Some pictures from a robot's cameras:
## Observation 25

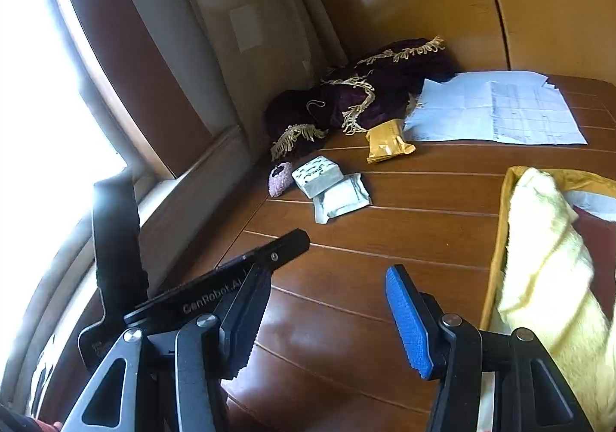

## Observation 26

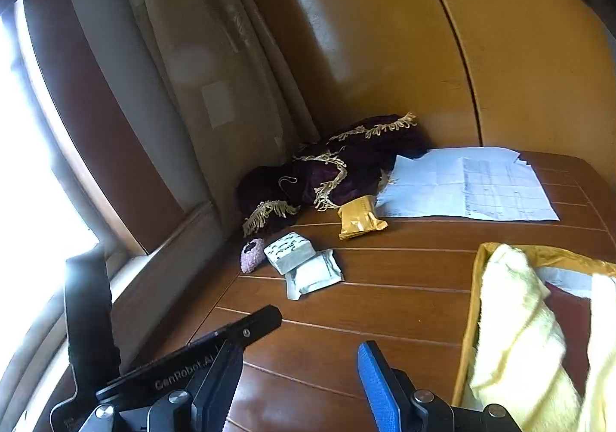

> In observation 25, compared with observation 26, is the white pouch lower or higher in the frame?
higher
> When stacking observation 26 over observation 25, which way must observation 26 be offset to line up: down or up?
up
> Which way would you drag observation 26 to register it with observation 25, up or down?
up
